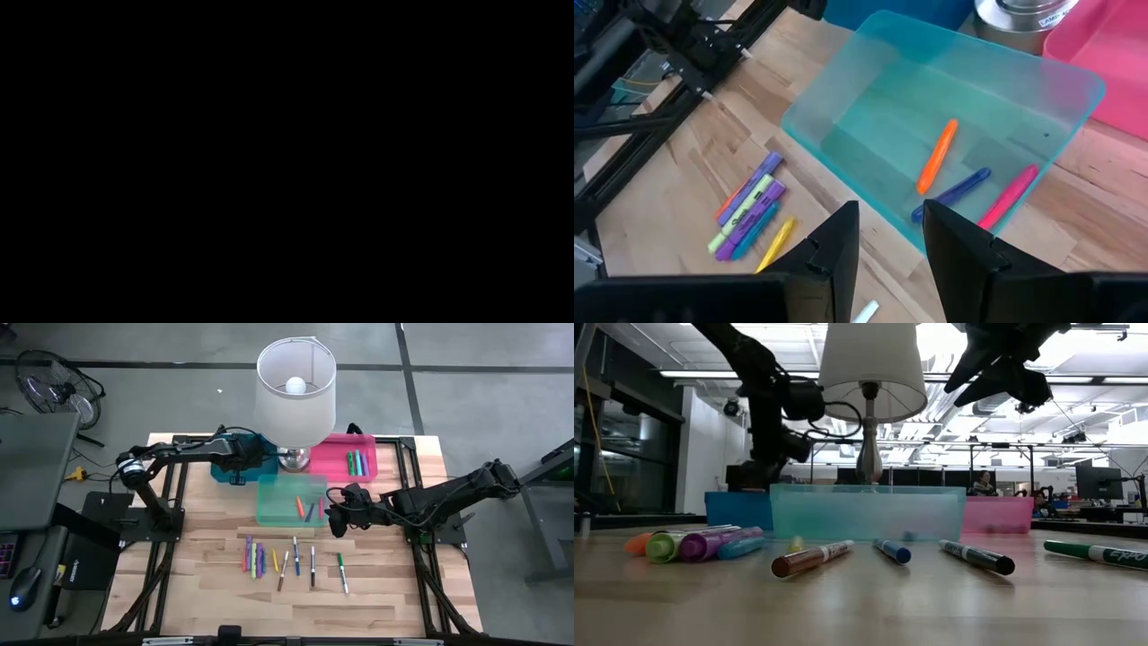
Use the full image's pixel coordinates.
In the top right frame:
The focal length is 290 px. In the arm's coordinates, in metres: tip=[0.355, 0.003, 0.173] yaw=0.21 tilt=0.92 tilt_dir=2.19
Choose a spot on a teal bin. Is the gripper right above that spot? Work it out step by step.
Teal bin: at (950, 108)
Where the gripper would land: (974, 266)
Offset right in the image ≈ 0.001 m
Offset up in the image ≈ 0.169 m
Image right, in the arm's axes = (cos(yaw), sin(yaw)) = (cos(0.21), sin(0.21)) = (0.978, 0.208)
Image up, in the arm's axes = (-sin(yaw), cos(yaw)) = (-0.208, 0.978)
Move = offset right * image right + offset up * image up = 0.001 * (0.978, 0.208) + 0.169 * (-0.208, 0.978) = (-0.034, 0.165) m
Goal = tip + move = (0.355, 0.003) + (-0.034, 0.165) = (0.321, 0.168) m
Length of the move = sqrt((-0.034)^2 + 0.165^2) = 0.168 m
Lined up (within 0.02 m)? 0.168 >= 0.02, so no
